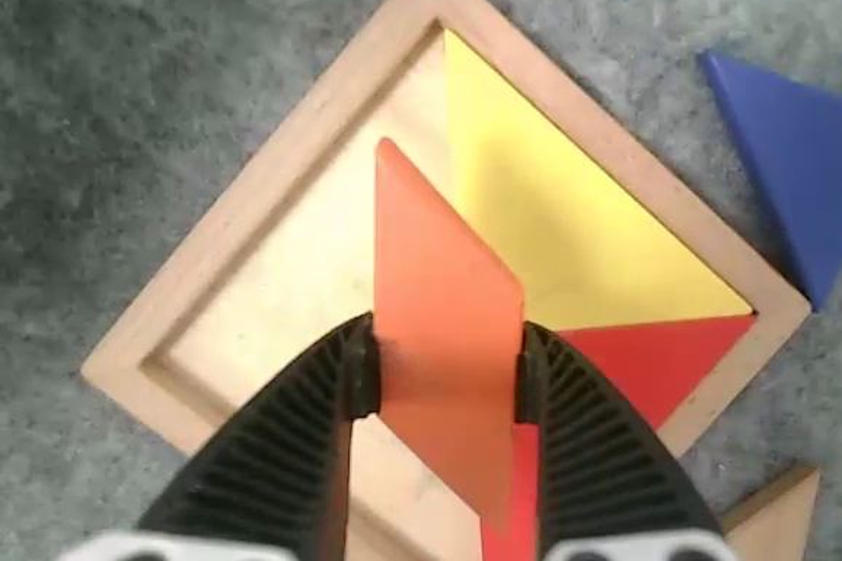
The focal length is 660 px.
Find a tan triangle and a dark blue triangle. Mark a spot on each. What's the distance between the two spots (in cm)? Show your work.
Tan triangle: at (772, 507), depth ≈ 16.6 cm
Dark blue triangle: at (809, 150), depth ≈ 15.2 cm
Offset in the image plane ≈ 8.7 cm
Depth offset = 16.6 - 15.2 = 1.4 cm
Straight-line distance = √(offset in the image plane² + depth offset²) = √(8.7² + 1.4²) = 8.8 cm
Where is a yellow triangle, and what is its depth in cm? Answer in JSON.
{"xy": [583, 223], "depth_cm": 15.3}
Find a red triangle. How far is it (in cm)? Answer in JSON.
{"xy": [656, 354], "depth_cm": 15.7}
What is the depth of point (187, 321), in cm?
15.4
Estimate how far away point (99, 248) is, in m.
0.154
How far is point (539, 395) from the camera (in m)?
0.111
